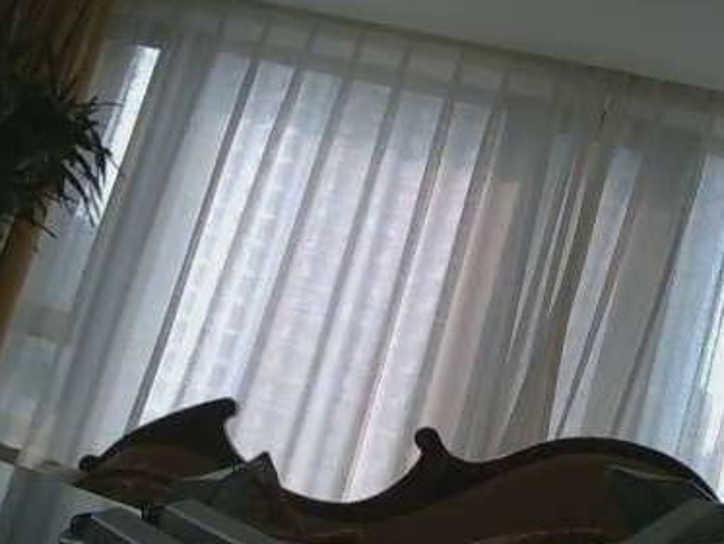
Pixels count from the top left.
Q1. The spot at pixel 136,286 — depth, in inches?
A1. 112.9 inches, roughly.

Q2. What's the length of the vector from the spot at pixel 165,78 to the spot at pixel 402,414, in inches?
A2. Just about 64.0 inches.

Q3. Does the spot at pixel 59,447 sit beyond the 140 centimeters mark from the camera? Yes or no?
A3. yes

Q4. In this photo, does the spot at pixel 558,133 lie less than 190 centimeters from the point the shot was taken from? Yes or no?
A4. no

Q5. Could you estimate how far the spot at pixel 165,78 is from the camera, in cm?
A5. Depth: 306.8 centimeters.

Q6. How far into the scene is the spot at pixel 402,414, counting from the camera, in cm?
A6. Approximately 257.5 centimeters.

